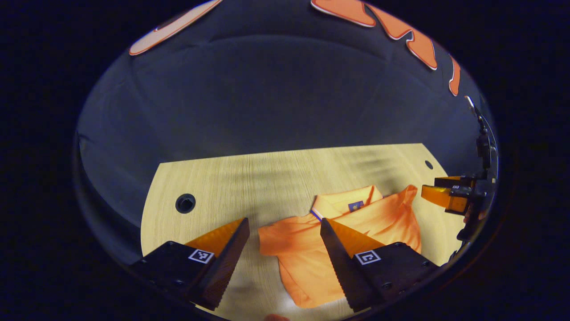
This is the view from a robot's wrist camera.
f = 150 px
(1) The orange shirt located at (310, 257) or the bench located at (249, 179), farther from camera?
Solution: bench
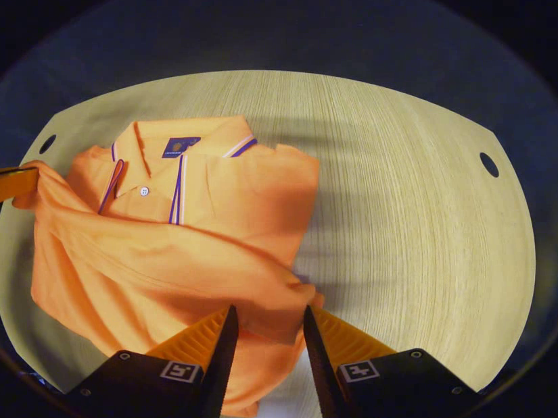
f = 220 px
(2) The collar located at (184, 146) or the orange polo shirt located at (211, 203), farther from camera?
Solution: collar
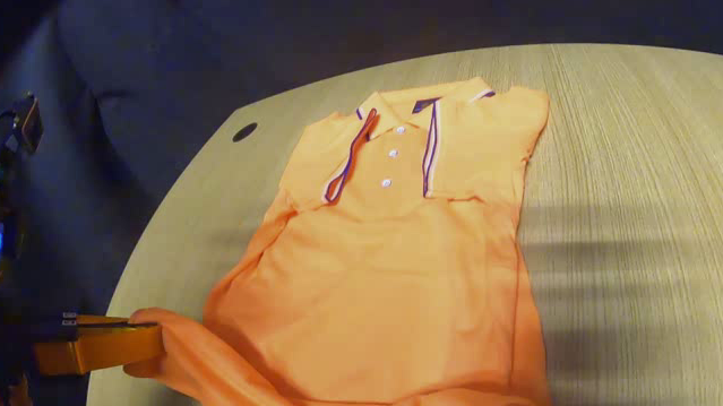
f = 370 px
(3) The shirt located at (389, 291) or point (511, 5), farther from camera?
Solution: point (511, 5)
